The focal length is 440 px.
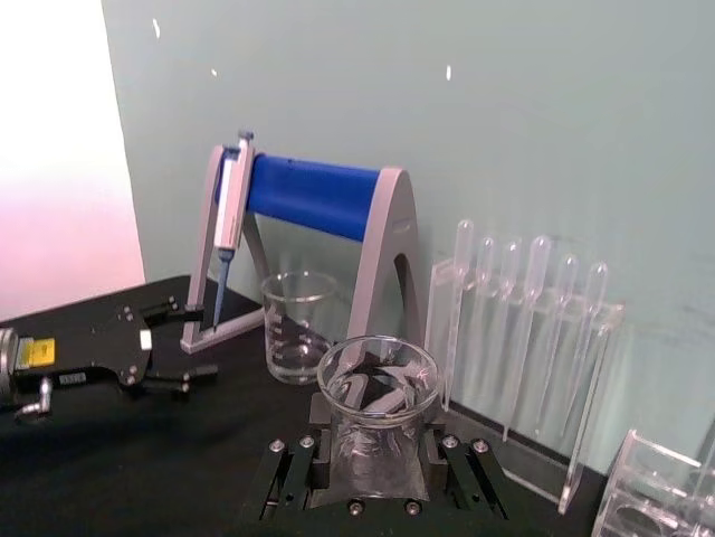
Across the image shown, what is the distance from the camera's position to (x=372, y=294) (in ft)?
1.32

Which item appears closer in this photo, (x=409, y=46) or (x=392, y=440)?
(x=392, y=440)

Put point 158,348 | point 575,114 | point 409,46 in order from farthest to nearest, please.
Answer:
point 158,348
point 409,46
point 575,114

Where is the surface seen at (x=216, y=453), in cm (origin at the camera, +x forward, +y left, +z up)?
(42.8, 13.5, -18.1)

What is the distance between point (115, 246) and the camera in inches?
40.48

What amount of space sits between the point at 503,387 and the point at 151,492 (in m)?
0.35

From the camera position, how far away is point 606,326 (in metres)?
0.33

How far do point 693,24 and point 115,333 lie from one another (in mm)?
497

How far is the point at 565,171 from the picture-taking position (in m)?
0.38

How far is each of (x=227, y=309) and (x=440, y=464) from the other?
63.9cm

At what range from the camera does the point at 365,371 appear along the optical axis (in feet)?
0.54

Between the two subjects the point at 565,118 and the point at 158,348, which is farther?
the point at 158,348

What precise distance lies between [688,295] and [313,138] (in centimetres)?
43.6

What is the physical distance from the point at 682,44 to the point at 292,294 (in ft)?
1.49

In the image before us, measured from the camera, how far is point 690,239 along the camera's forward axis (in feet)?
1.07

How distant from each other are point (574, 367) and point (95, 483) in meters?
0.45

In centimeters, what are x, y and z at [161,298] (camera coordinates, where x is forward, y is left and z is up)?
(75.9, 33.4, -5.1)

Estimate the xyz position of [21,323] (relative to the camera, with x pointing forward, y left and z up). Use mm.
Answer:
(655, 500, -83)

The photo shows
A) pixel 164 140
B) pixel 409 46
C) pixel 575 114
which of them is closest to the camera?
pixel 575 114

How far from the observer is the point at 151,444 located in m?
0.44

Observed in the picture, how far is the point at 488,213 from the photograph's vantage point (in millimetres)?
434

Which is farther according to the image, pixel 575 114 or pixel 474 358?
pixel 474 358

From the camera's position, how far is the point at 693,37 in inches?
11.80
